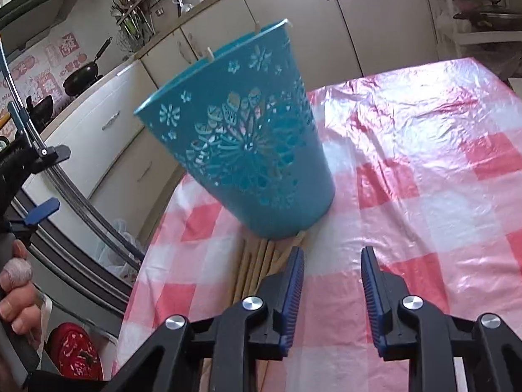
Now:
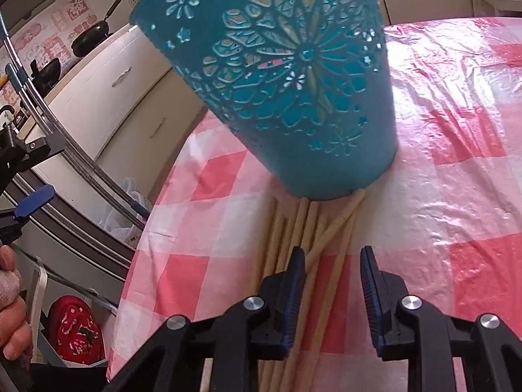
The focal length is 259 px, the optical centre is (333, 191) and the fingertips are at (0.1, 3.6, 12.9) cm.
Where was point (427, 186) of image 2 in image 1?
[351, 226]
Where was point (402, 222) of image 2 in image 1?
[331, 253]
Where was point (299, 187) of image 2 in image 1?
[259, 230]
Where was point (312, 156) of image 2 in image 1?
[264, 209]
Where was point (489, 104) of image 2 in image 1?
[413, 152]
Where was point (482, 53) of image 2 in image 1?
[418, 103]
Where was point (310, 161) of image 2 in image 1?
[263, 212]
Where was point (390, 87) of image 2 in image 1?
[322, 151]
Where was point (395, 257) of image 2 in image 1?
[325, 279]
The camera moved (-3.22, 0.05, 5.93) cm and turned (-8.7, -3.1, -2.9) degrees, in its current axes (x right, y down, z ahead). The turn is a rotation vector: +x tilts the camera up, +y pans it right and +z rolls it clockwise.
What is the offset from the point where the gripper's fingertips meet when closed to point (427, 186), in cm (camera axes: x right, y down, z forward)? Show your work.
Match in image 1: (351, 226)
Lens distortion: small
Without the rotation = (351, 226) rotated by (8.7, 3.1, 2.9) degrees = (364, 188)
Shift in x = 364 − 427 = -63 px
Pixels from centre = 364 − 333 = 31 px
Depth = (focal length × move right − pixels from centre × move ahead) ÷ shift = (259 × (-3.22) − 31 × 5.93) ÷ (-63) = (-833.98 − 183.83) ÷ (-63) = -1017.81 ÷ (-63) = 16.2 cm
Right of the camera ≈ 6.2 cm
Down from the camera ≈ -0.3 cm
From the fingertips = (right, down, depth) − fingertips = (6.2, -0.3, 16.2) − (0.1, 3.6, 12.9) = (6.1, -3.9, 3.3) cm
If I closed now, would that point be between the fingertips? no
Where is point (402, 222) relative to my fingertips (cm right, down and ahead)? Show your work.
Match in image 1: (331, 253)
Lens distortion: small
Without the rotation = (331, 253) rotated by (8.7, 3.1, 2.9) degrees = (343, 213)
Shift in x = 343 − 402 = -59 px
Pixels from centre = 343 − 333 = 10 px
Depth = (focal length × move right − pixels from centre × move ahead) ÷ shift = (259 × (-3.22) − 10 × 5.93) ÷ (-59) = (-833.98 − 59.3) ÷ (-59) = -893.28 ÷ (-59) = 15.1 cm
Right of the camera ≈ 4.2 cm
Down from the camera ≈ 1.9 cm
From the fingertips = (right, down, depth) − fingertips = (4.2, 1.9, 15.1) − (0.1, 3.6, 12.9) = (4.1, -1.7, 2.2) cm
If I closed now, would that point be between the fingertips? no
